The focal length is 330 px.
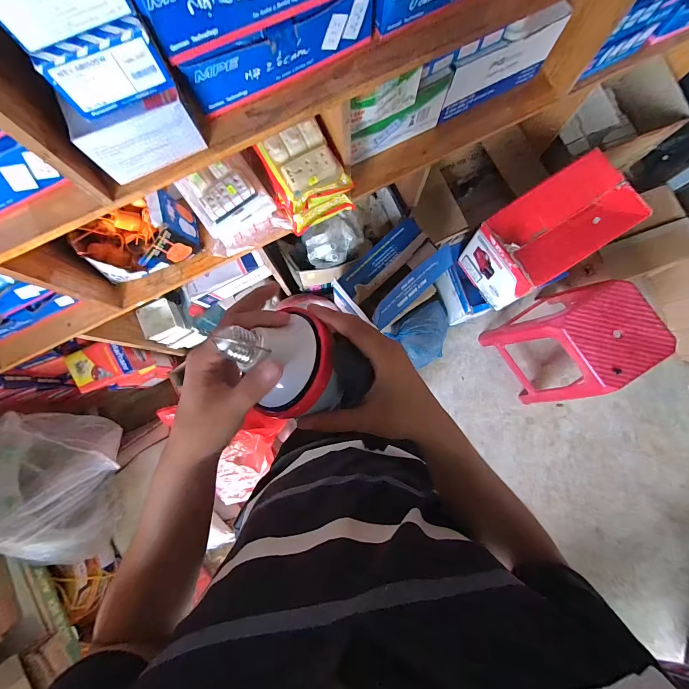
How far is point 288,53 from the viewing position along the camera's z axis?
460 millimetres

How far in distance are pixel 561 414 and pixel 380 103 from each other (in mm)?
1308

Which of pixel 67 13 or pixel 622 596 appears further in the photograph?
pixel 622 596

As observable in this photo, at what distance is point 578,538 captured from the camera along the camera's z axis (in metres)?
1.246

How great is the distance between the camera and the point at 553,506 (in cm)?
127.9

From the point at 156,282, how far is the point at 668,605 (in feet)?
6.534

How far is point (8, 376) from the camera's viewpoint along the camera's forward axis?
90.0 cm

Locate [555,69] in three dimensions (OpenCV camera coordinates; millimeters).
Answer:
(488, -636, 759)

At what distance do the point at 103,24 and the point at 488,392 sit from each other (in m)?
1.424

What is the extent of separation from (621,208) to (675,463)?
1098 mm

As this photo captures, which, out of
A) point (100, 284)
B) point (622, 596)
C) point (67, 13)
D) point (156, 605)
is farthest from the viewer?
point (622, 596)

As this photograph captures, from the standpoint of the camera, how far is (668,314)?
48.40 inches

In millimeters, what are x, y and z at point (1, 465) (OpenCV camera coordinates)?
(-884, 313, 846)

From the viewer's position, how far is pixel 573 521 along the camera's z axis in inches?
49.66

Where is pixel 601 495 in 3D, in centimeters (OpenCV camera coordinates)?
(100.2, 58.8, 127.8)

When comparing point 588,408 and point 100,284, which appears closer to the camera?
point 100,284

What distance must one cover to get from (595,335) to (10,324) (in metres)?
1.468

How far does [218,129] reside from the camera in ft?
1.640

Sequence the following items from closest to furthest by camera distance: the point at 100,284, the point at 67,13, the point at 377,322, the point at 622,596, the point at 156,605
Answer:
1. the point at 156,605
2. the point at 67,13
3. the point at 100,284
4. the point at 377,322
5. the point at 622,596

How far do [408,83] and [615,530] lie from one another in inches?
64.43

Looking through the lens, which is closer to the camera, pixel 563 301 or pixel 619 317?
pixel 619 317

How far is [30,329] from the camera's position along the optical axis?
740mm

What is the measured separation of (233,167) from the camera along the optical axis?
0.632 meters
